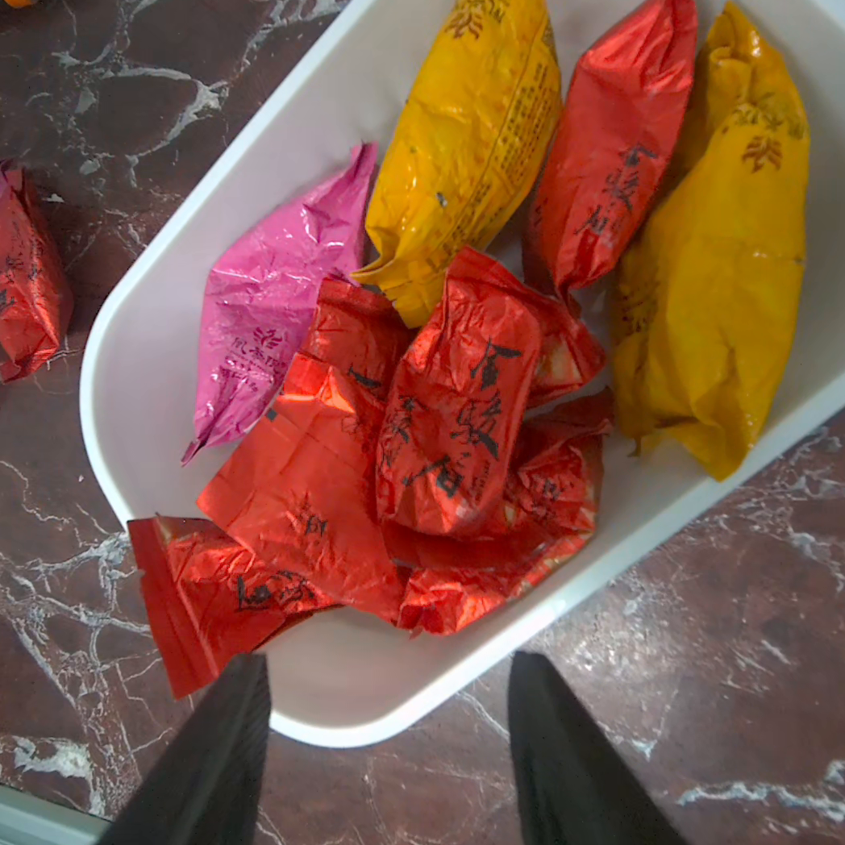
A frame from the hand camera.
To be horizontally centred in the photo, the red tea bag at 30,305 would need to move right.
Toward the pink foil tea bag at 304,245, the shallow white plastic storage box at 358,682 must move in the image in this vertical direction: up.
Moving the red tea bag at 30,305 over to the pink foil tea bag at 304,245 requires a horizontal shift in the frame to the right.
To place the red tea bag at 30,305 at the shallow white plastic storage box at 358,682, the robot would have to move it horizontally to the right in the image.
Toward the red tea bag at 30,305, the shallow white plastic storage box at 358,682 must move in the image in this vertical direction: up.
